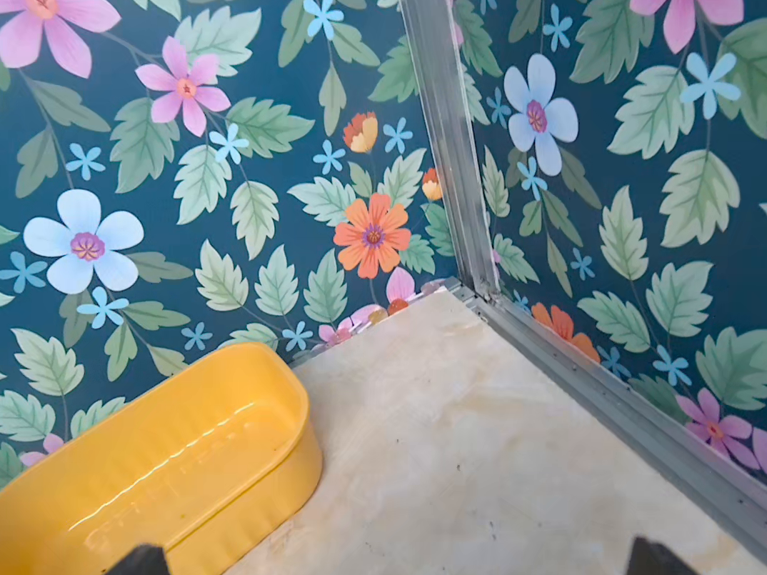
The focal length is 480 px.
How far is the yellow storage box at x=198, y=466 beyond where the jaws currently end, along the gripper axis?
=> About 25.8 cm
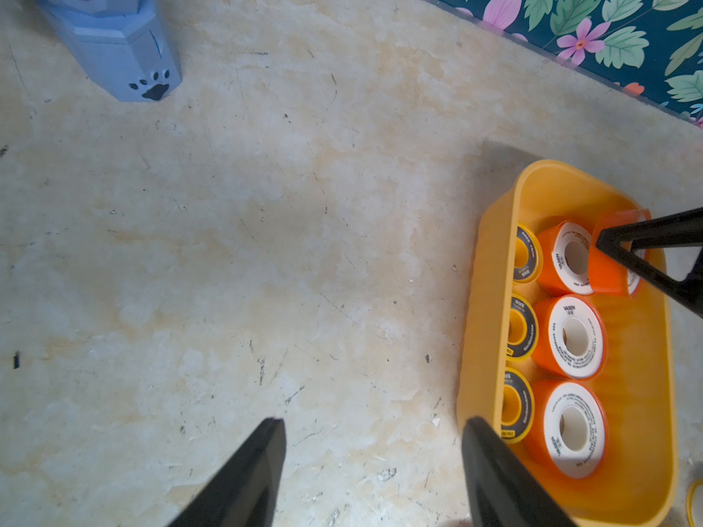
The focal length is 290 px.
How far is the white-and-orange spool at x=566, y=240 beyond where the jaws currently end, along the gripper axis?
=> About 18.8 cm
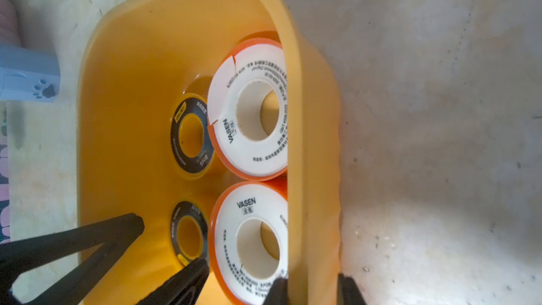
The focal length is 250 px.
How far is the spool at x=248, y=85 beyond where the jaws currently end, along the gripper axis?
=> About 7.7 cm
